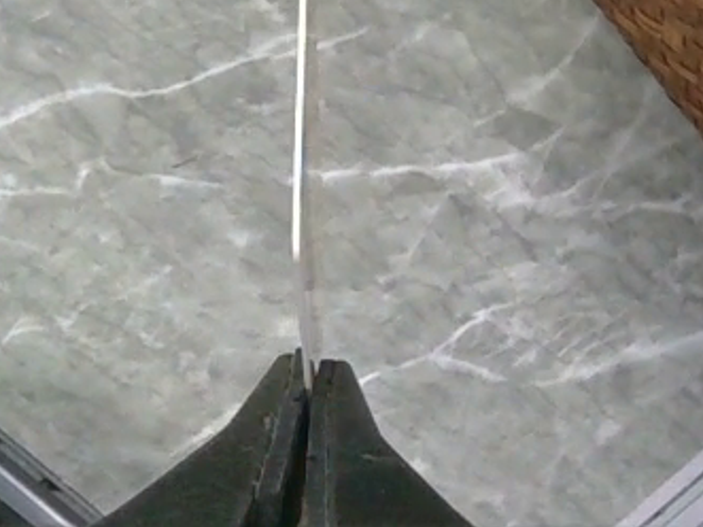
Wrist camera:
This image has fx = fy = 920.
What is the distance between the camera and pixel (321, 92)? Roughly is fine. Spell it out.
Twelve inches.

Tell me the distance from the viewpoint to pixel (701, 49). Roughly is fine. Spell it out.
Ten inches.

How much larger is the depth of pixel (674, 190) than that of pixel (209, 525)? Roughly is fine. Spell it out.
Ten inches.

